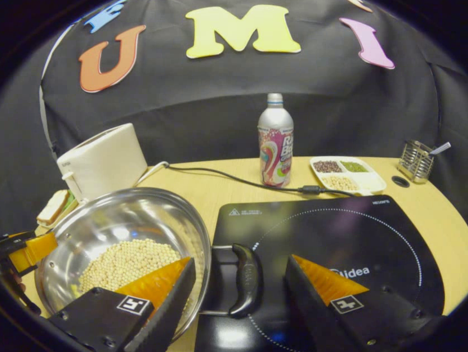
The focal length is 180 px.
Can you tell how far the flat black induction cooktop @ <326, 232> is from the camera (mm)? 181 mm
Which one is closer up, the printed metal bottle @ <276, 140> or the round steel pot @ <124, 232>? The round steel pot
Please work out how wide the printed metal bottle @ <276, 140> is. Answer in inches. 2.4 in
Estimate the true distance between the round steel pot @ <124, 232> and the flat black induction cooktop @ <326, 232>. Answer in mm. 280 mm
